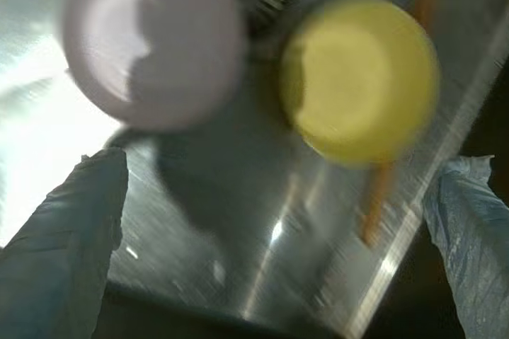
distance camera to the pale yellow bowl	37 centimeters
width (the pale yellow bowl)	13 centimeters
